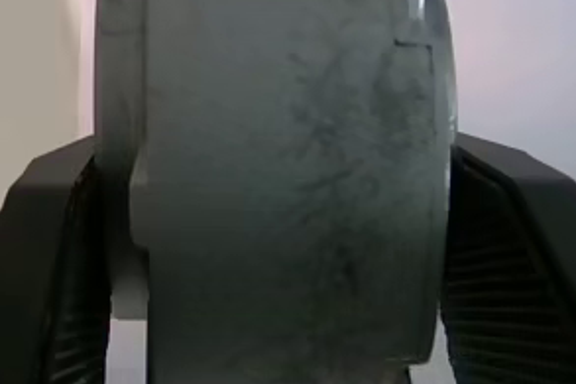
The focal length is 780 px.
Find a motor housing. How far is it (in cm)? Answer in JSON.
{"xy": [280, 125], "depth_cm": 7.7}
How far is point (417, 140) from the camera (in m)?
0.077
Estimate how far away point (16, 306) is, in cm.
6.6
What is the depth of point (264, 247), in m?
0.078
